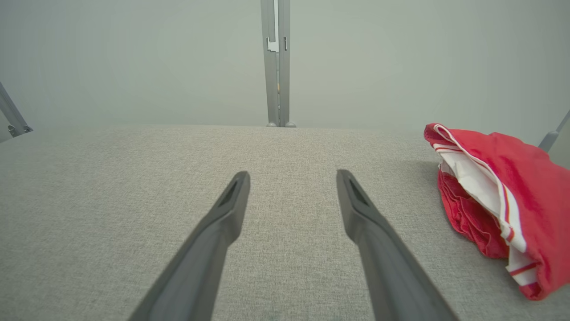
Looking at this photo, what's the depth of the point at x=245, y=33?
around 627 mm
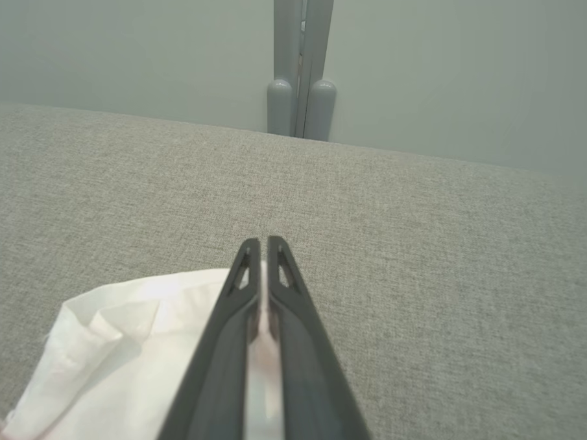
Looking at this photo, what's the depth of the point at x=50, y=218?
around 170 mm
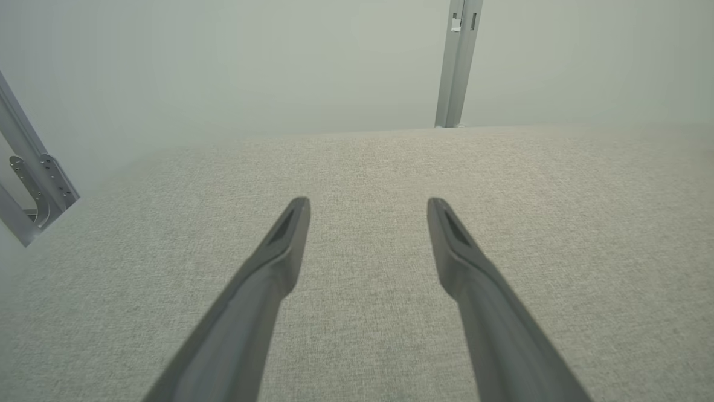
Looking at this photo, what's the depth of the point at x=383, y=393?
around 164 mm
